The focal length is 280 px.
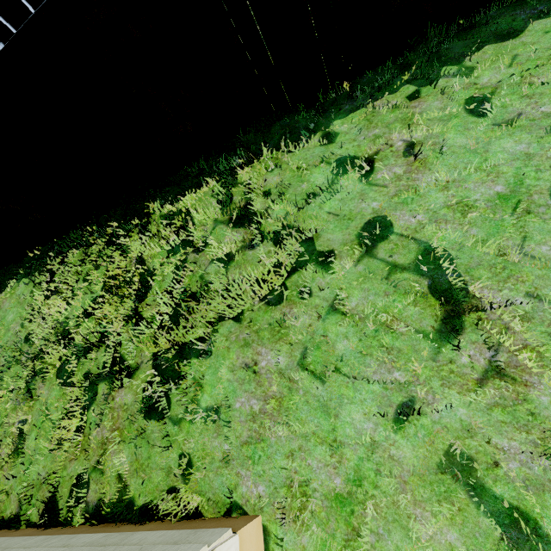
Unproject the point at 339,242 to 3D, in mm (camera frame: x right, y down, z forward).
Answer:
(613, -317, 2633)

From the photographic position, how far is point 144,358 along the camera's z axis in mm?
3096

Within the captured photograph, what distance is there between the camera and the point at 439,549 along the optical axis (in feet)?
5.18

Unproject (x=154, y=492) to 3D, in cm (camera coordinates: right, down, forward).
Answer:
(-107, 192, 243)

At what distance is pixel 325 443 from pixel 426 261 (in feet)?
5.29

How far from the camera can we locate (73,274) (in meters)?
4.32

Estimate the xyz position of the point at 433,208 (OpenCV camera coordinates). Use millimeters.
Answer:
(1363, -576, 2377)

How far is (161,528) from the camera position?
2.09 m

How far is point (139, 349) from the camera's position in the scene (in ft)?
10.4

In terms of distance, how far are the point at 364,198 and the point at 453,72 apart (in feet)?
5.33

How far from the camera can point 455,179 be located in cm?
240

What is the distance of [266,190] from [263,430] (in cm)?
253

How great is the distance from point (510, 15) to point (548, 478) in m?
4.10

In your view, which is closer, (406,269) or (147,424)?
(406,269)

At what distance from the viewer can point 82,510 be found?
105 inches

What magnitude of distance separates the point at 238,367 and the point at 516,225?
8.25 feet

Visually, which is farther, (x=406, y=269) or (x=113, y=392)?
(x=113, y=392)

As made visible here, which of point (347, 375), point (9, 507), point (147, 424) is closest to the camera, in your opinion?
point (347, 375)

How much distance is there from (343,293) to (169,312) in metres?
1.98

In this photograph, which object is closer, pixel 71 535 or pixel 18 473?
pixel 71 535

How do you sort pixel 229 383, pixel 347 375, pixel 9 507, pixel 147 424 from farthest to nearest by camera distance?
1. pixel 9 507
2. pixel 147 424
3. pixel 229 383
4. pixel 347 375

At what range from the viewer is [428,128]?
8.73 ft

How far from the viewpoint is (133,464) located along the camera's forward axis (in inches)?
103
